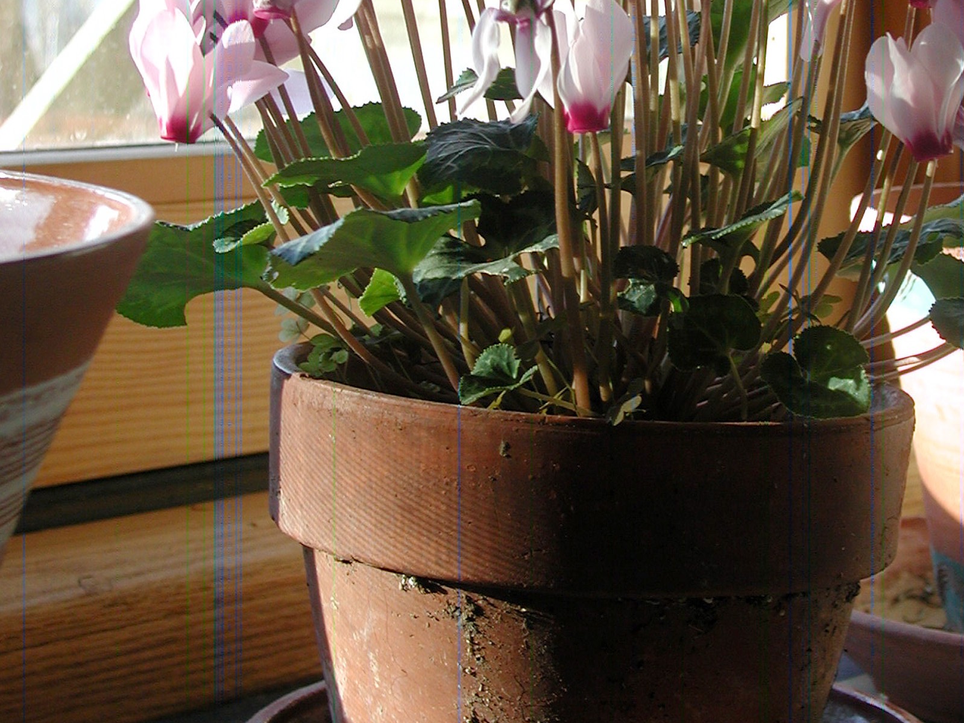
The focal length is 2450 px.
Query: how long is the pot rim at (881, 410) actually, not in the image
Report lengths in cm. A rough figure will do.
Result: 16
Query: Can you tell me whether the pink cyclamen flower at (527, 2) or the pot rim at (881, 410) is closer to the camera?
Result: pink cyclamen flower
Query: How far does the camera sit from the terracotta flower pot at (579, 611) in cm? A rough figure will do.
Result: 59
